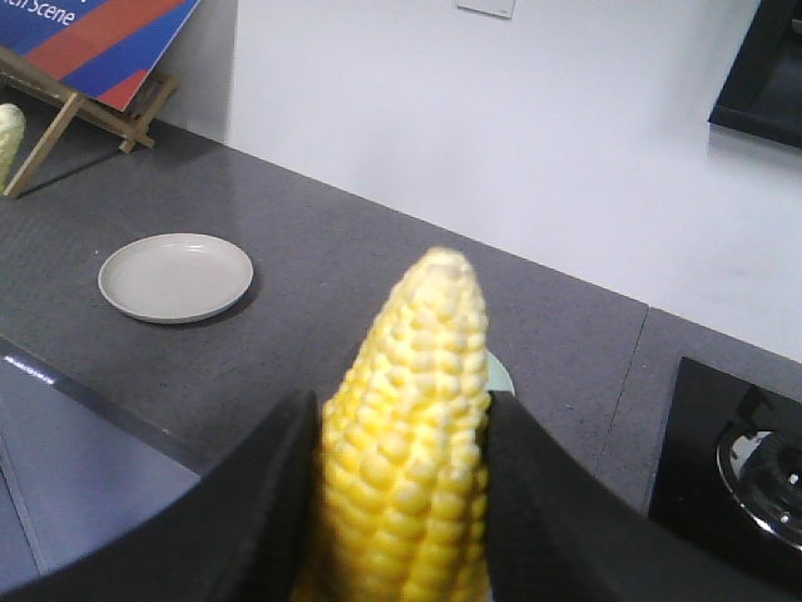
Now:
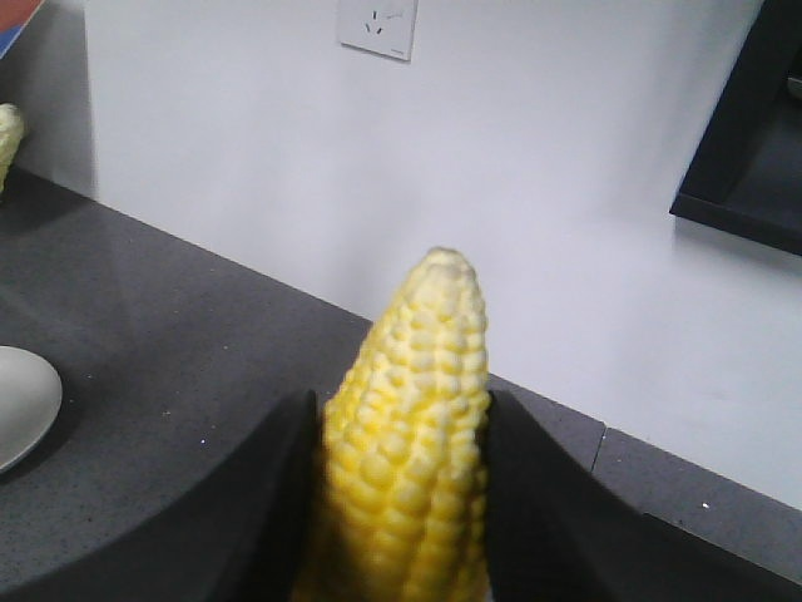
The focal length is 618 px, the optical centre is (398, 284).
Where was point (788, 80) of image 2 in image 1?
[792, 21]
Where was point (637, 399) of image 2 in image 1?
[676, 281]
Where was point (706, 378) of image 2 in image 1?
[730, 258]
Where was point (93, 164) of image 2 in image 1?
[227, 114]
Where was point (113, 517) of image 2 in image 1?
[305, 341]
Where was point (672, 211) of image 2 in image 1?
[710, 120]
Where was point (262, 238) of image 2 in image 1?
[371, 170]
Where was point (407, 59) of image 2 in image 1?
[510, 17]
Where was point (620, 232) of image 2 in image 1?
[668, 146]
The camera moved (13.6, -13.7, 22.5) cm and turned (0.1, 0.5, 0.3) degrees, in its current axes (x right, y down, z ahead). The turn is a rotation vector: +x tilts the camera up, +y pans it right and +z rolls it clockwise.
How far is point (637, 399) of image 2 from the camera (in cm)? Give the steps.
Match in image 1: (676, 281)
Lens distortion: small
Corrected for the turn = (676, 281) rotated by (-0.1, -0.5, -0.3) degrees = (670, 281)
Disparity in y = 281 − 399 = -118 px
Pixels from centre = 281 − 284 = -3 px
Depth = (focal length × move down − pixels from centre × move ahead) ÷ disparity = (618 × (-13.7) − (-3) × 22.5) ÷ (-118) = (-8466.6 − (-67.5)) ÷ (-118) = -8399.1 ÷ (-118) = 71.2 cm
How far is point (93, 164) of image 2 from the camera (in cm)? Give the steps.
Match in image 1: (227, 114)
Lens distortion: small
Corrected for the turn = (227, 114) rotated by (-0.1, -0.5, -0.3) degrees = (220, 116)
Disparity in x = 220 − 93 = 127 px
Pixels from centre = 220 − 398 = -178 px
Depth = (focal length × move right − pixels from centre × move ahead) ÷ disparity = (618 × 13.6 − (-178) × 22.5) ÷ 127 = (8404.8 − (-4005)) ÷ 127 = 12409.8 ÷ 127 = 97.7 cm
